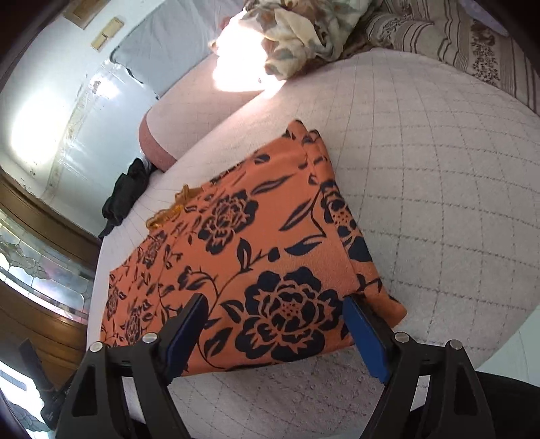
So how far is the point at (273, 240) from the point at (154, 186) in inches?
25.5 inches
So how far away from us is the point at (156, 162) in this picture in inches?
25.5 inches
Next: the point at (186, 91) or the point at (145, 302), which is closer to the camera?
The point at (145, 302)
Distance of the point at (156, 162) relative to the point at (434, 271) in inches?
32.3 inches
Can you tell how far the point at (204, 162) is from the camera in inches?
16.8 inches
